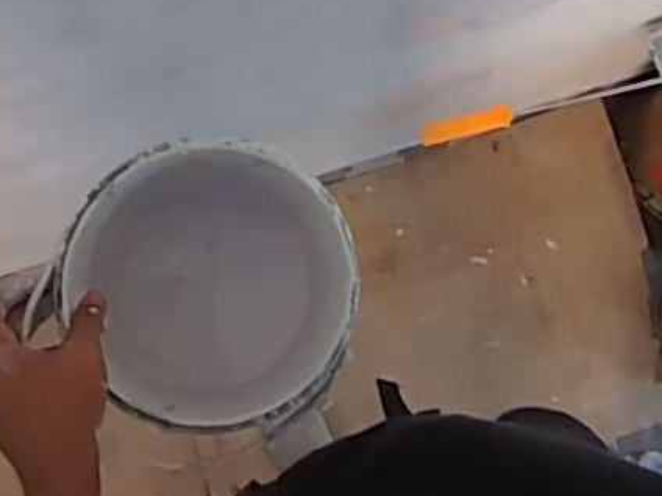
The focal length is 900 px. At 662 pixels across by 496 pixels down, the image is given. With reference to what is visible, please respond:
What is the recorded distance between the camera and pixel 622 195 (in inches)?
69.88

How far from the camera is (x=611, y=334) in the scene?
5.855 ft

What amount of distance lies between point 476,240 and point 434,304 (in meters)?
0.16

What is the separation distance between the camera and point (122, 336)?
28.36 inches

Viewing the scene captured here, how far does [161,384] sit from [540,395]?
1.24 meters

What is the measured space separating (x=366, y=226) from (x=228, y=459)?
0.53 m

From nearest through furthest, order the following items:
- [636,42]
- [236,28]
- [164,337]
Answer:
[164,337], [236,28], [636,42]

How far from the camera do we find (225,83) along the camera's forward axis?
117.5 cm

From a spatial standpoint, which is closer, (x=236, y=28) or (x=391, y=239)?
(x=236, y=28)

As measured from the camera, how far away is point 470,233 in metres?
1.81

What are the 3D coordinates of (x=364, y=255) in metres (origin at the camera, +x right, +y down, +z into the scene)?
(0.067, 0.014, 1.793)

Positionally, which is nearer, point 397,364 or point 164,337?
point 164,337

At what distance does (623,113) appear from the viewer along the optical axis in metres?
1.78

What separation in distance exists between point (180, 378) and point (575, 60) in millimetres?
1228

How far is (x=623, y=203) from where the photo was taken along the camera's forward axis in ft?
5.82

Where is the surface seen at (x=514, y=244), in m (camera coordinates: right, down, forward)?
(0.372, -0.008, 1.807)

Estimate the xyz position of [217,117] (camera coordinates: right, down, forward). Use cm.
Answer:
(-15.3, -17.7, 122.3)

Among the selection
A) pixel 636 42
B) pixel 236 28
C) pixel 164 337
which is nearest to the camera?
pixel 164 337

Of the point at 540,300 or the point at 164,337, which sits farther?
the point at 540,300

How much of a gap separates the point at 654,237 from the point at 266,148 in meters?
1.42

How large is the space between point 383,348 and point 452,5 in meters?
0.91

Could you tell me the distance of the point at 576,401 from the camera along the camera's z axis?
1.80 metres

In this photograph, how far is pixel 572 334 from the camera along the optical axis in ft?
5.90
